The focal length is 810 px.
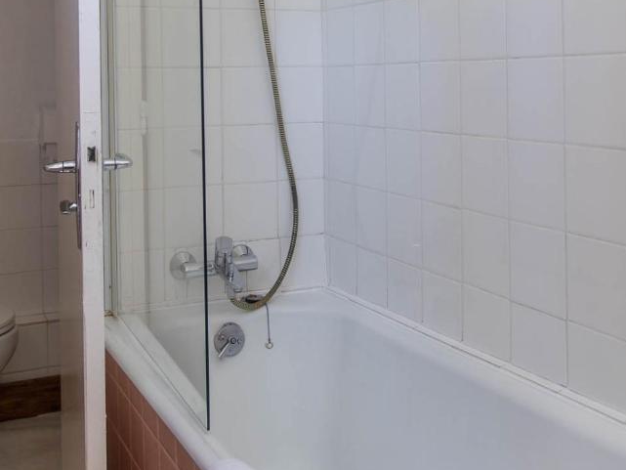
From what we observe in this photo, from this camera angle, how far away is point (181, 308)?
1.46 m

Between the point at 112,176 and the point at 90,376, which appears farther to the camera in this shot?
the point at 112,176

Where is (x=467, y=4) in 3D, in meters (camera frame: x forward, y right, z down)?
(1.64, 0.31, -0.46)

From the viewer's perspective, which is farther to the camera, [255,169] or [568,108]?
[255,169]

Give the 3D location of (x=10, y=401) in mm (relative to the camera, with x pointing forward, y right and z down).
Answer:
(2801, -1062, 582)

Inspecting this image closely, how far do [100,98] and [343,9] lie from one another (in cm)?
90

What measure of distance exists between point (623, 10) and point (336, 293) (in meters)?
1.16

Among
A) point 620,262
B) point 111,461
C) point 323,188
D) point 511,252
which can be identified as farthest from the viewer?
point 323,188

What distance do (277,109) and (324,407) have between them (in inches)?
31.1

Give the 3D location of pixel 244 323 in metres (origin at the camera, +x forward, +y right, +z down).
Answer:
(2.07, -0.18, 0.23)

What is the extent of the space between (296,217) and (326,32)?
51cm

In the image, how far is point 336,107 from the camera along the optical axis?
2184 millimetres

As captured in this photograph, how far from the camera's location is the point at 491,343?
1636mm

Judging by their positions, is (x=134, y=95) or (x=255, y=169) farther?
(x=255, y=169)

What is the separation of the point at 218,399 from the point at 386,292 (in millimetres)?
486

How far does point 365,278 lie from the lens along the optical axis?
6.89ft

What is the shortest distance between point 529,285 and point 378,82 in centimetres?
70

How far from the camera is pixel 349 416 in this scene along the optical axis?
2.00 meters

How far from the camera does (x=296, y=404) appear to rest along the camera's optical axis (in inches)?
81.5

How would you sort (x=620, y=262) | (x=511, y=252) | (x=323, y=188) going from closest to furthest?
1. (x=620, y=262)
2. (x=511, y=252)
3. (x=323, y=188)

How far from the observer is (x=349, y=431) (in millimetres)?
1989

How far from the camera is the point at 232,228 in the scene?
7.21ft

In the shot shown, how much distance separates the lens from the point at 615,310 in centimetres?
134
